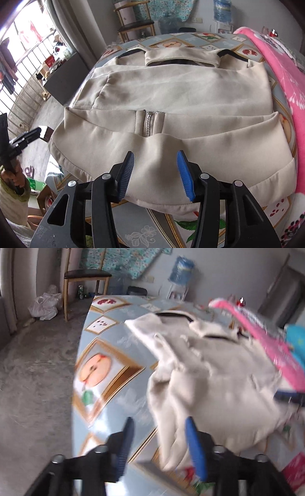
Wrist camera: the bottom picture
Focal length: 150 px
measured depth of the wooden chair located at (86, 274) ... 38 inches.
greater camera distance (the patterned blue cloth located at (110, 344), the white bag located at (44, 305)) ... The white bag.
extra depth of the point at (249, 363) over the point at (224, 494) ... 13 inches.
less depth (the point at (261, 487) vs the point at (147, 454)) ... The point at (261, 487).
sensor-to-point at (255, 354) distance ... 17 inches.
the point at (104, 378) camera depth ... 9 inches.
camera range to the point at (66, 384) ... 28 inches.
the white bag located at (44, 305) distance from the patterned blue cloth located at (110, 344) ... 52 inches.
